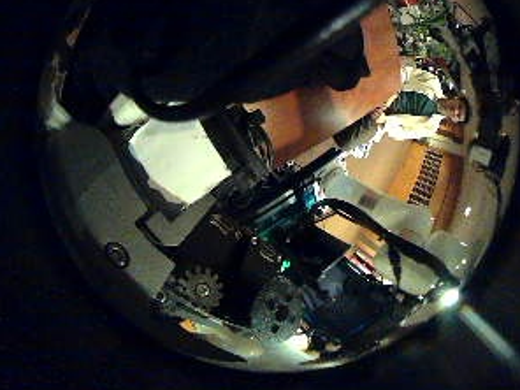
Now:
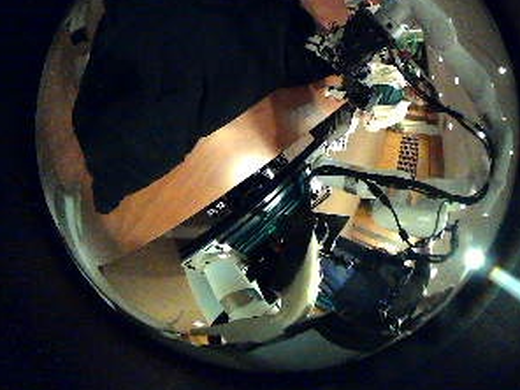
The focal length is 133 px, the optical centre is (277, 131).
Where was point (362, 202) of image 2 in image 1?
hidden
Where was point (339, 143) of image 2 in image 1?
[362, 149]
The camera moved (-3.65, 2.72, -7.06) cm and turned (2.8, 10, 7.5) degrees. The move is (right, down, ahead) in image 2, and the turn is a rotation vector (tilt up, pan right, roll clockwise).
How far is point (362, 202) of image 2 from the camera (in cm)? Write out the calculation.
In image 1: hidden, so can't triangulate
Estimated depth ≈ 352.3 cm
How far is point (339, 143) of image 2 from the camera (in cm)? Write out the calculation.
In image 1: (362, 149)
Lens distortion: too large to triangulate
Estimated depth ≈ 158.9 cm
